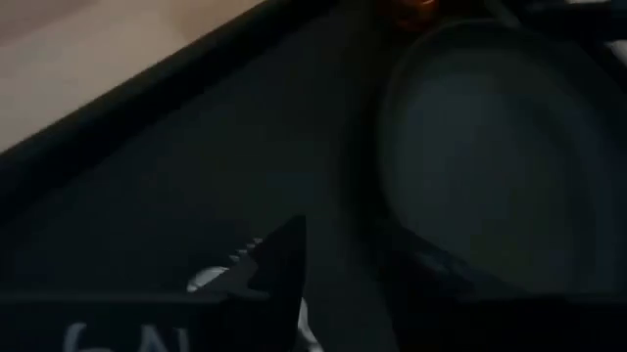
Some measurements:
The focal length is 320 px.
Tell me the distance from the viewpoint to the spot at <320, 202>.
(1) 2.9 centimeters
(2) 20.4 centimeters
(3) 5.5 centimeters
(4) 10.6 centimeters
(2) 20.4 centimeters
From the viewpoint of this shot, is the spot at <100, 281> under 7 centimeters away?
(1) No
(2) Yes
(1) No
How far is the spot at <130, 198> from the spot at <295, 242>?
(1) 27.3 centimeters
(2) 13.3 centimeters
(2) 13.3 centimeters
